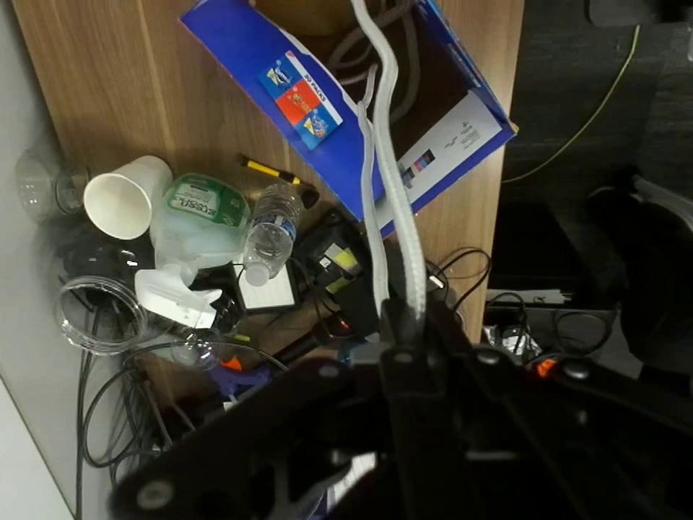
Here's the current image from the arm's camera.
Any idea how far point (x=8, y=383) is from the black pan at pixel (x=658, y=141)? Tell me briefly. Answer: I can't see the black pan here.
How far is point (x=56, y=52) away from point (x=45, y=391)? Tell me briefly. Answer: About 46.6 cm apart.
Give a pixel on the spray bottle, and its distance along the optical axis in centimeters. Answer: (x=203, y=217), 65.3 cm
How much larger is the depth of point (x=51, y=205) than that of point (x=214, y=33)? Tell me briefly. Answer: The gap is 26.7 cm.
